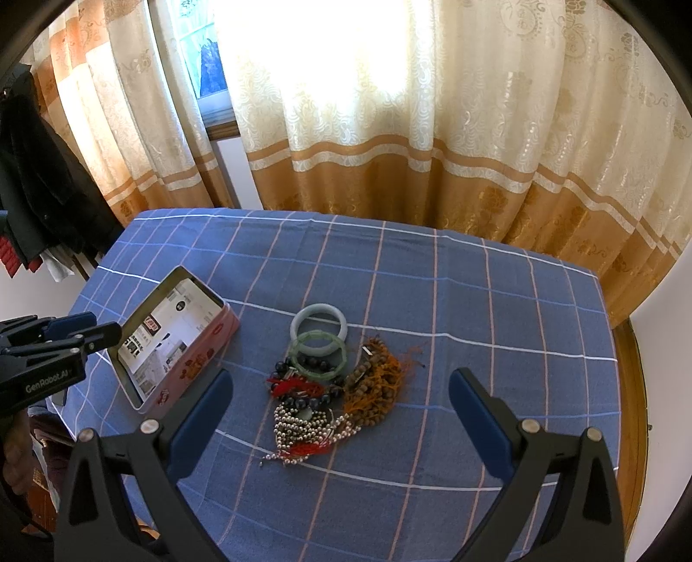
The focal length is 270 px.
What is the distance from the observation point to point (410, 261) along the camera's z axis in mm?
389

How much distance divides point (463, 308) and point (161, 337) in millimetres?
455

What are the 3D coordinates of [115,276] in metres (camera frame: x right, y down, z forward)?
(-0.514, -0.042, 0.450)

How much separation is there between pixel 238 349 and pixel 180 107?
31.64 inches

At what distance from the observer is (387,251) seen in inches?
15.90

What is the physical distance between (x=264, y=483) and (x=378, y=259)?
0.34 m

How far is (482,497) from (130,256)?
77.8 centimetres

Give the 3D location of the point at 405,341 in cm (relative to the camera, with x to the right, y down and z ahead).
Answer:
(8.3, 5.7, 31.7)

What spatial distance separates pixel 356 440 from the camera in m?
0.26

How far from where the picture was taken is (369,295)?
0.36 meters

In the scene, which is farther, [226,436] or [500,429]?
[226,436]

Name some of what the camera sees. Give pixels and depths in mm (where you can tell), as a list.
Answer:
- green bangle [319, 354]
- pale jade bangle [318, 322]
- open pink tin box [173, 341]: 346 mm
- table [497, 337]: 305 mm

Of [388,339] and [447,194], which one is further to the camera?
[447,194]

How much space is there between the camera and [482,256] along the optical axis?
38.1 cm

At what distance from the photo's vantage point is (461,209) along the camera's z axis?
27.41 inches

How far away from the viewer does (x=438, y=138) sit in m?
0.58

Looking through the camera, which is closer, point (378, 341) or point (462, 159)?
point (378, 341)

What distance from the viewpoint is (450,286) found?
35.5cm
